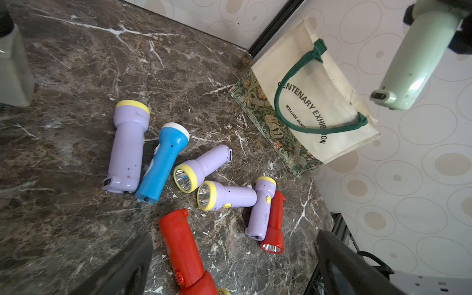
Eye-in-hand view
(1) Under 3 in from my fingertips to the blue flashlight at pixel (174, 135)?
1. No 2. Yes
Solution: 1
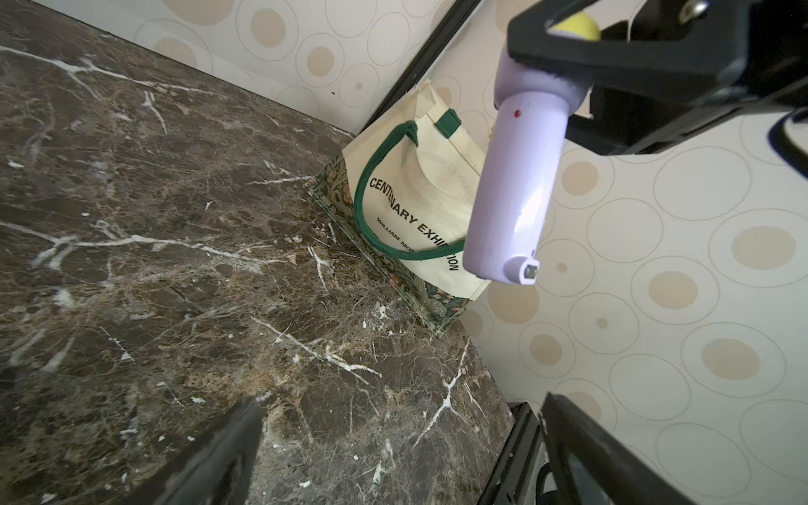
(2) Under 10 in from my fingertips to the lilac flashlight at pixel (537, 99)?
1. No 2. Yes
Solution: 2
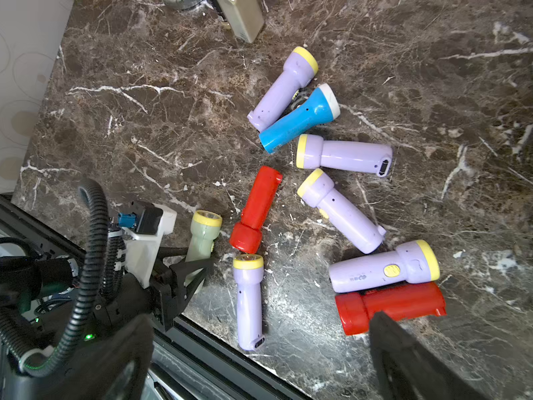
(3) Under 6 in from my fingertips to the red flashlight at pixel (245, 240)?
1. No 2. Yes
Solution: 1
